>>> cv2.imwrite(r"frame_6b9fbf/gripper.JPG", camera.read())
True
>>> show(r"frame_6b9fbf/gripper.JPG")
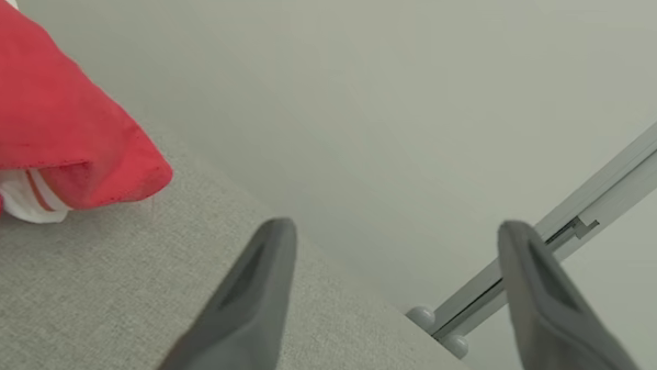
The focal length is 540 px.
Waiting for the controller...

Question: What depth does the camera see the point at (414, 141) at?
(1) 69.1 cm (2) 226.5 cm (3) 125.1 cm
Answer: (1) 69.1 cm

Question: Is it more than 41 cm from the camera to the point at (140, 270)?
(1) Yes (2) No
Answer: (2) No

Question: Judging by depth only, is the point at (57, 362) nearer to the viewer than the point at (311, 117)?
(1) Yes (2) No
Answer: (1) Yes

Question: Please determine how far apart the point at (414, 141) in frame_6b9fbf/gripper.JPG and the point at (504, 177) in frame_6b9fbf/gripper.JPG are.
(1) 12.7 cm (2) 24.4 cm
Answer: (1) 12.7 cm

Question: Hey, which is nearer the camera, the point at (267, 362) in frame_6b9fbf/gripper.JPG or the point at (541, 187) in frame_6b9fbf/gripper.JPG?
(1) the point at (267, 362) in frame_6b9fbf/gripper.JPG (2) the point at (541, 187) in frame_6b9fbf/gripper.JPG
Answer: (1) the point at (267, 362) in frame_6b9fbf/gripper.JPG

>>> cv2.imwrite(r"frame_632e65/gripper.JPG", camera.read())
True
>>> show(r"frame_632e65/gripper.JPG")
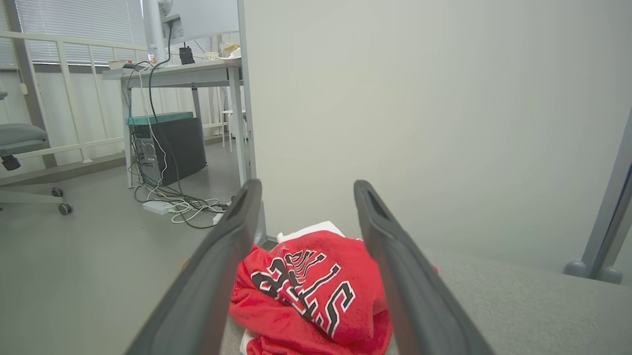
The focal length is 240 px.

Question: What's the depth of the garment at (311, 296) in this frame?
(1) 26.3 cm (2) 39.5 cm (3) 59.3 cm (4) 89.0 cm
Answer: (1) 26.3 cm

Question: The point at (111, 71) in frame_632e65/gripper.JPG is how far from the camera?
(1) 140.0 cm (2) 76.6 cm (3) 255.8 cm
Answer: (1) 140.0 cm

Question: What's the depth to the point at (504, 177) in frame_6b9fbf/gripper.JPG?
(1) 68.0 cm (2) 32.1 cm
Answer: (1) 68.0 cm

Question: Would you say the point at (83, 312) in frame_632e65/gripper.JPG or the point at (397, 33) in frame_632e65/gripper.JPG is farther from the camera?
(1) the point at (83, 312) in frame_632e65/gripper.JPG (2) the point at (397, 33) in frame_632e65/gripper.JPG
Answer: (1) the point at (83, 312) in frame_632e65/gripper.JPG

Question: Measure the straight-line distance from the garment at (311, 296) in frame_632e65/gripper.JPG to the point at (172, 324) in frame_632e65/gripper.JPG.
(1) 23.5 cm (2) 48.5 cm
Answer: (1) 23.5 cm

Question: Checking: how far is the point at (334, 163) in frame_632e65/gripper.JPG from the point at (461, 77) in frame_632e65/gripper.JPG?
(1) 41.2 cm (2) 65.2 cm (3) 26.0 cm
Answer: (1) 41.2 cm

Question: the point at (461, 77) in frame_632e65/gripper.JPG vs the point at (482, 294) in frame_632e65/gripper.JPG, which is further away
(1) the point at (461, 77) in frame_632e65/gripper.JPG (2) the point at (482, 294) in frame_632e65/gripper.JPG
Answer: (1) the point at (461, 77) in frame_632e65/gripper.JPG

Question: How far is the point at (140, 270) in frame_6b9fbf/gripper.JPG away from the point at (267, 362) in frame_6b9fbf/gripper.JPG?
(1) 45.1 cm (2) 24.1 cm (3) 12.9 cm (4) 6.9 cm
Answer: (2) 24.1 cm

